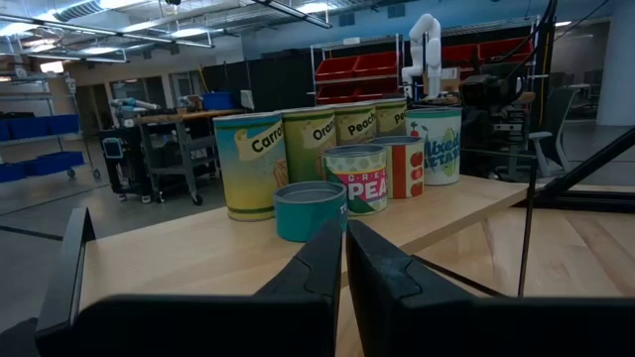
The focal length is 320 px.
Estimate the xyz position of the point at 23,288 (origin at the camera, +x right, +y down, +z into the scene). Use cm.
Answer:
(-187.8, 67.3, 201.5)

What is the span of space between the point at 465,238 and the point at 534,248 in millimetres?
98

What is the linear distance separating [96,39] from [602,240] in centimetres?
583.7

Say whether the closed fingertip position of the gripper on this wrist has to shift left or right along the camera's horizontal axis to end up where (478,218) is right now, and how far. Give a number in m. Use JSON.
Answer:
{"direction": "right", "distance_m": 0.134}

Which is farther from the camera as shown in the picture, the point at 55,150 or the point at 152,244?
the point at 55,150

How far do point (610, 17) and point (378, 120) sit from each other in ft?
17.658

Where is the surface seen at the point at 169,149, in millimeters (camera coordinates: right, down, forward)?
(-1701, -369, 3617)

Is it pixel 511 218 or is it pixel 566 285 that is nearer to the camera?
pixel 566 285

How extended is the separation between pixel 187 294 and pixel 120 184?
4184 mm

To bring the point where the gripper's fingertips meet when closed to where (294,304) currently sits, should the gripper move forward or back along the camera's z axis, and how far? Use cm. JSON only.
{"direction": "back", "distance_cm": 7.5}

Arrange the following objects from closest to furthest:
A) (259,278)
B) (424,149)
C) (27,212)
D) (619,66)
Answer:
(259,278)
(424,149)
(27,212)
(619,66)

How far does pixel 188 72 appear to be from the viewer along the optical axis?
4881mm

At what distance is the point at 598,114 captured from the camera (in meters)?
4.138

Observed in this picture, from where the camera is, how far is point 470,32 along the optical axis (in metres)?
4.552

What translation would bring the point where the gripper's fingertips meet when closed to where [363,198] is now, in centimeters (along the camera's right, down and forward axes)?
(3.0, -0.4, 18.6)

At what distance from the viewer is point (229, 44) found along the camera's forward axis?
16.139 ft

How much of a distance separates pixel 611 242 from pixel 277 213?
0.537 meters

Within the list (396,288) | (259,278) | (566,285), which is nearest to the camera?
(396,288)

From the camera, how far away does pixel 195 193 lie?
3535 millimetres

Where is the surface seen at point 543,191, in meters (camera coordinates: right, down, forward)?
(0.456, 0.020, 0.649)

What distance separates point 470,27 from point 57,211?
18.824 feet

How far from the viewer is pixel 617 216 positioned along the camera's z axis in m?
0.574

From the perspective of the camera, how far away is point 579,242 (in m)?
0.496

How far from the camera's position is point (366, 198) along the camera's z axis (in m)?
0.296

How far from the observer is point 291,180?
34.2 centimetres

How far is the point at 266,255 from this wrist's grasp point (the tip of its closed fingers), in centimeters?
14.1

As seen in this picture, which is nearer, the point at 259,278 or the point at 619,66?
the point at 259,278
